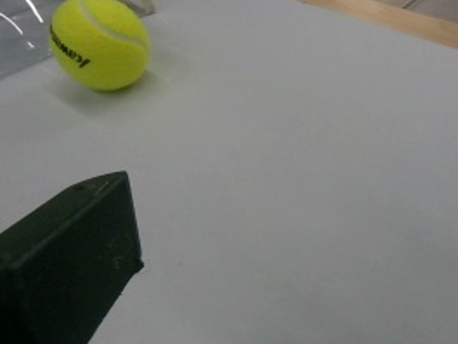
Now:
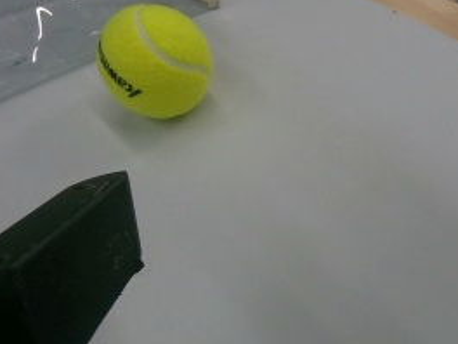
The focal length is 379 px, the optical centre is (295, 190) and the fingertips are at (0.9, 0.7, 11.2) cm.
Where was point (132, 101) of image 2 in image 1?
[83, 71]
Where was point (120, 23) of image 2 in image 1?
[67, 7]
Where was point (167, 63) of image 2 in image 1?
[109, 35]
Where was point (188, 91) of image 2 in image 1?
[130, 59]
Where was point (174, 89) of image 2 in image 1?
[117, 57]
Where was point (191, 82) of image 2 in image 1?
[132, 52]
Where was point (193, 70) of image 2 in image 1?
[132, 42]
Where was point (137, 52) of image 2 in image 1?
[83, 27]
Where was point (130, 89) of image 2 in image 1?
[80, 59]
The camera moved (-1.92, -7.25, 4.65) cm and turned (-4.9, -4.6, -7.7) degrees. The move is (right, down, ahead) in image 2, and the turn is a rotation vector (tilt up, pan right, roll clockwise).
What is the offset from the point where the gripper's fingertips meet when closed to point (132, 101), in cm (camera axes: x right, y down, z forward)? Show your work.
Same point in image 1: (83, 71)
Lens distortion: small
Without the rotation = (83, 71) rotated by (4.9, 4.6, 7.7) degrees = (135, 14)
Disparity in y = 14 - 101 = -87 px
Pixels from centre = 14 - 190 = -176 px
Depth = (focal length · move down - pixels from centre · move ahead) / disparity = (379 · (-7.25) - (-176) · 4.65) / (-87) = (-2747.75 - (-818.4)) / (-87) = -1929.35 / (-87) = 22.2 cm
Right of the camera = (x - centre x) · depth / focal length = (132 - 295) · 22.2 / 379 = -9.5 cm
Down from the camera = (y - centre y) · depth / focal length = (101 - 190) · 22.2 / 379 = -5.2 cm
From the fingertips = (right, down, depth) - fingertips = (-9.5, -5.2, 22.2) - (0.9, 0.7, 11.2) = (-10.4, -5.9, 11.0) cm
If I closed now, would that point be between the fingertips? no
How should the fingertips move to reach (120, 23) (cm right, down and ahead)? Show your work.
Same point in image 1: (67, 7)
Lens distortion: small
Without the rotation = (67, 7) rotated by (4.9, 4.6, 7.7) degrees = (125, -54)
Disparity in y = -54 - 23 = -77 px
Pixels from centre = -54 - 190 = -244 px
Depth = (focal length · move down - pixels from centre · move ahead) / disparity = (379 · (-7.25) - (-244) · 4.65) / (-77) = (-2747.75 - (-1134.6)) / (-77) = -1613.15 / (-77) = 21.0 cm
Right of the camera ≈ -9.8 cm
Down from the camera ≈ -9.4 cm
From the fingertips = (right, down, depth) - fingertips = (-9.8, -9.4, 21.0) - (0.9, 0.7, 11.2) = (-10.7, -10.1, 9.8) cm
If I closed now, would that point be between the fingertips? no
